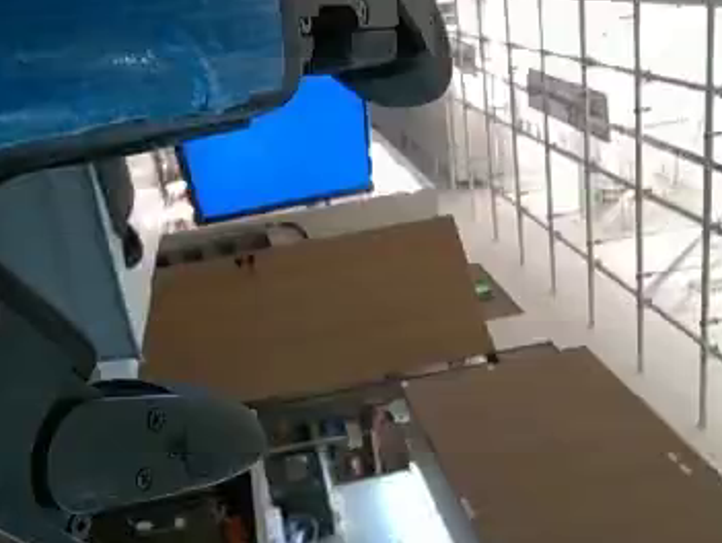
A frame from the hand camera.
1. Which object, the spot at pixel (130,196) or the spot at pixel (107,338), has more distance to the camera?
The spot at pixel (130,196)
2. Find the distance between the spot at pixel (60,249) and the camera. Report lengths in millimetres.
1086 millimetres
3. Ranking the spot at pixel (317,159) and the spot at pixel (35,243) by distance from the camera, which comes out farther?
The spot at pixel (317,159)
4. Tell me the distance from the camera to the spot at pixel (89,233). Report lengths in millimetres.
1100 millimetres
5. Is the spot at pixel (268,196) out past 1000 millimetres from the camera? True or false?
True
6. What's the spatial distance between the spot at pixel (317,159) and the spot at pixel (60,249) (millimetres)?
526 millimetres
